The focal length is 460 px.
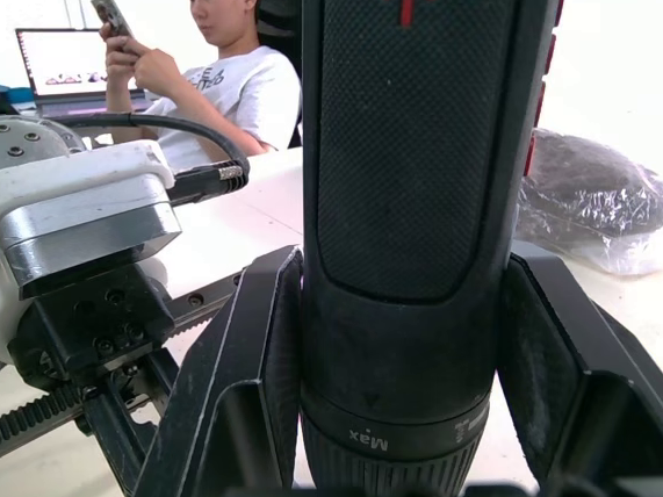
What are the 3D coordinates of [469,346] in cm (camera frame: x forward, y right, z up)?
(7.5, 2.3, -1.6)

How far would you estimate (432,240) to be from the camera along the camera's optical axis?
67 millimetres

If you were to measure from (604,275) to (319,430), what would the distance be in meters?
0.391

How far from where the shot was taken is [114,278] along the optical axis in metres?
0.143

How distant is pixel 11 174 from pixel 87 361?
2.20 inches

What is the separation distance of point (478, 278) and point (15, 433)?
132 mm

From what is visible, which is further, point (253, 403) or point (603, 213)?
point (603, 213)

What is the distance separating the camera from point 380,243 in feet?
0.224

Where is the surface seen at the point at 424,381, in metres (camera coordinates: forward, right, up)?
(0.075, 0.015, -0.022)

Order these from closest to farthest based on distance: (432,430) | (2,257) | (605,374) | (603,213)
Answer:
(605,374) < (432,430) < (2,257) < (603,213)

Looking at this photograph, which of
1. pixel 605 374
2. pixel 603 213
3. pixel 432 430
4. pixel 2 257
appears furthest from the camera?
pixel 603 213

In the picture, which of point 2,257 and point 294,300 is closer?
point 294,300

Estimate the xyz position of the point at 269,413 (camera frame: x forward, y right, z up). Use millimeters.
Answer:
(63, -8, -23)

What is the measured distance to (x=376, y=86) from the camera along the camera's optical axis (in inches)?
2.40

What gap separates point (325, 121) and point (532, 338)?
45 millimetres

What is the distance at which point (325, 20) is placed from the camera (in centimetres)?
6.2

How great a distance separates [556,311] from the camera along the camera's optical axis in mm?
64

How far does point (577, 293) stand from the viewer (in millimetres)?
68

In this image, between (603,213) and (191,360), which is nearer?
(191,360)

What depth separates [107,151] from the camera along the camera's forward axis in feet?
0.431

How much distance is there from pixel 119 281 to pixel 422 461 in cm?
10.7

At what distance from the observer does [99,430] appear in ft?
0.441

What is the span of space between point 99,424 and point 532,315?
0.127m
